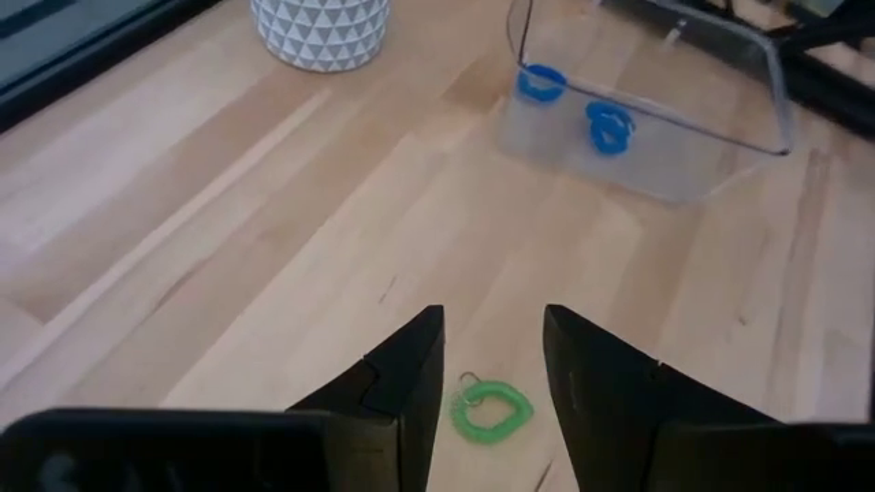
Taking the green spring keychain as reference, the plant pot seen at 323,34 appears on the left side in the photo.
In this shot, the vertical image direction of the green spring keychain with respect to the plant pot seen at 323,34 is down.
